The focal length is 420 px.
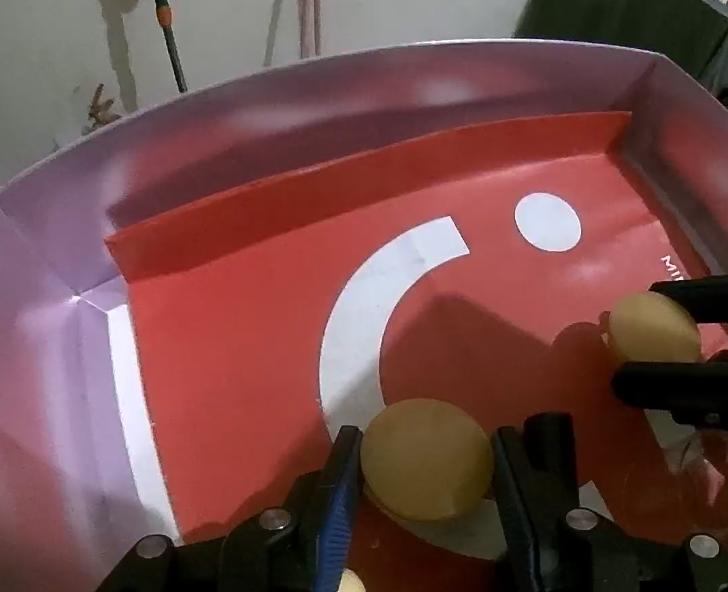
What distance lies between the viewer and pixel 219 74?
1.033m

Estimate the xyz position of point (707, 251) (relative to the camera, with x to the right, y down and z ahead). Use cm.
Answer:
(18.1, -2.9, 16.8)

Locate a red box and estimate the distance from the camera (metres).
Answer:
(239, 334), 0.148 metres

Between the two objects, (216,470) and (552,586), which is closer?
(552,586)

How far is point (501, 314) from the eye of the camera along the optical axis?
0.153 metres

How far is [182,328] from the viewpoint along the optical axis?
0.490 feet

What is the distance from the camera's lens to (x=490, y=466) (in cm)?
10.6

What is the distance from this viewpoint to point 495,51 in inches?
5.61

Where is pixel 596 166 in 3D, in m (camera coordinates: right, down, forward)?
(0.120, -0.072, 0.191)

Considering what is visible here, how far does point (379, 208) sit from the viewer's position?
0.571ft

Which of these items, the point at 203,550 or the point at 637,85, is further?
the point at 637,85

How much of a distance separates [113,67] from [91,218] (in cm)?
110.5

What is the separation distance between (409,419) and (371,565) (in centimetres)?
4.8

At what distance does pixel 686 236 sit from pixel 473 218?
0.397ft

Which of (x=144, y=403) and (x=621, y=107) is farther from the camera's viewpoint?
(x=621, y=107)

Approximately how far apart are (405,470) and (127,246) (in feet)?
0.415

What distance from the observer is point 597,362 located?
0.143m

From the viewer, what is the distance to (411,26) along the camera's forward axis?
111.1 centimetres

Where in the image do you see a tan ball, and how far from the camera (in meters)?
[427,460], 0.106 meters
